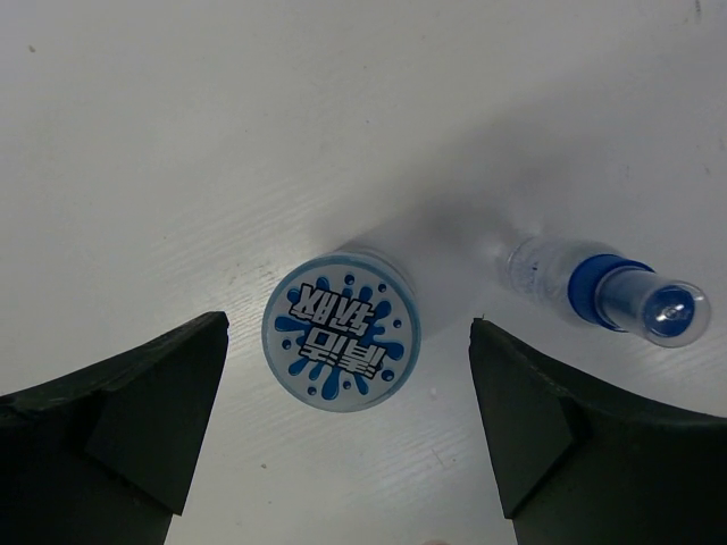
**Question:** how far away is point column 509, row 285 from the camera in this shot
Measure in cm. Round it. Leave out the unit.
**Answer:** 23

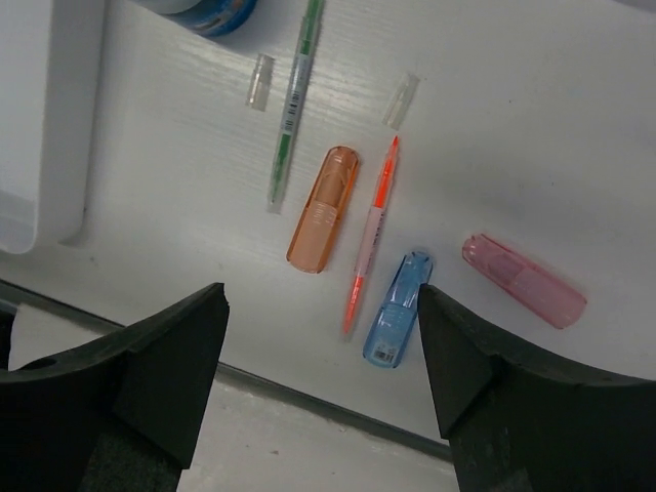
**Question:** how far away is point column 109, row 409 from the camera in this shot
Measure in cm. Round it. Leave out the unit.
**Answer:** 7

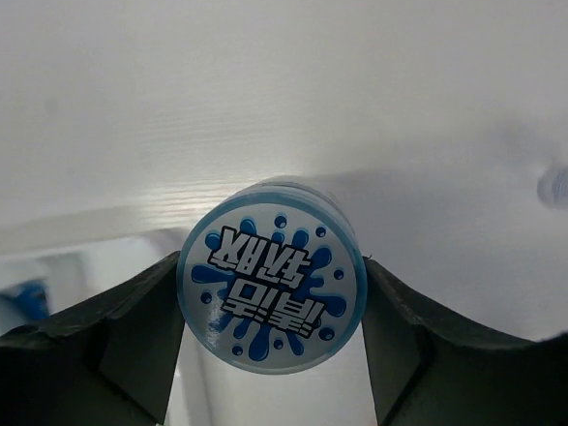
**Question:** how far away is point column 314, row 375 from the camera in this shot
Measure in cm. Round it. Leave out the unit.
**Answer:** 30

